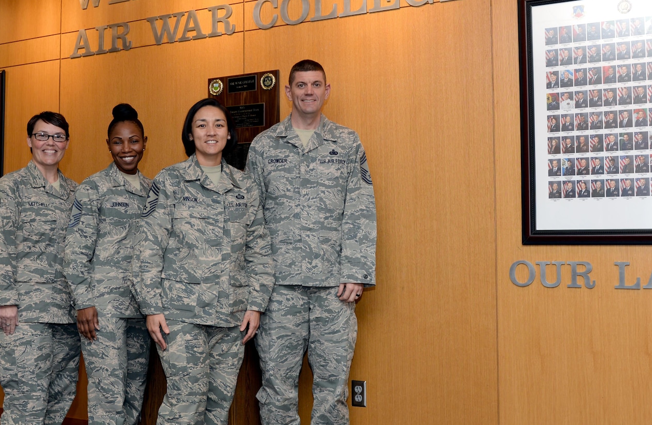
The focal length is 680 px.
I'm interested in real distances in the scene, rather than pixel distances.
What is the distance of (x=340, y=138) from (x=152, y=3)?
1.69 meters

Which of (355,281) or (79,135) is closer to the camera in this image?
(355,281)

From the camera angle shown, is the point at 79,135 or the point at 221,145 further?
the point at 79,135

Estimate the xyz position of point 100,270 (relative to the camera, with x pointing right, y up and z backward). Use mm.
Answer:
(-970, -252, -2971)

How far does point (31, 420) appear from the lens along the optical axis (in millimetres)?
2951

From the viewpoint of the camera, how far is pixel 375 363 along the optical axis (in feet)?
10.9

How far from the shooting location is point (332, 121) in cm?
347

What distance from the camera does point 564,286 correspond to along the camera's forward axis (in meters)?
2.94

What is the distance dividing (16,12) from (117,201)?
7.74ft

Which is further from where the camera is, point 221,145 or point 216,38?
point 216,38

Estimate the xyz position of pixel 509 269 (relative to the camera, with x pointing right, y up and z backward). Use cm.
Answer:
(83, -26, -306)

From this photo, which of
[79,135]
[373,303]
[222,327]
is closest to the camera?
[222,327]

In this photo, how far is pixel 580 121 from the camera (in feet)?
9.62

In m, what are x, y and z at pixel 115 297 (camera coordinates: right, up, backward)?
(-0.90, -0.37, -2.96)

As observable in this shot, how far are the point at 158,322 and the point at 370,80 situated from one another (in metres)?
1.57

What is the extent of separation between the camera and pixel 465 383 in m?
3.12

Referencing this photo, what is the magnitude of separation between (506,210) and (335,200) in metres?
0.78

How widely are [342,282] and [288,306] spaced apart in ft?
0.87

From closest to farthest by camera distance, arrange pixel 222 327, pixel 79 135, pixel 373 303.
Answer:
pixel 222 327 → pixel 373 303 → pixel 79 135

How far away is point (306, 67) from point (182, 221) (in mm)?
903

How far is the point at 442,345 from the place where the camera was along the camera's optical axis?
3.18 meters

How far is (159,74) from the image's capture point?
405 cm

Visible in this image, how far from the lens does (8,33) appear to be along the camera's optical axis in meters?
4.68
